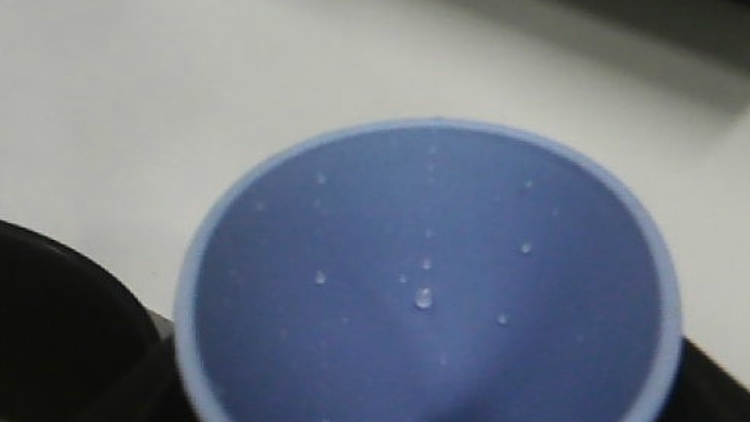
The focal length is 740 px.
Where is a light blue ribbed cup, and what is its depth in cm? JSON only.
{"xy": [428, 310], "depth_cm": 14.5}
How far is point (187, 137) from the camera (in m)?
0.466
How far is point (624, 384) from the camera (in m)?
0.114
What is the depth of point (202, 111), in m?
0.458
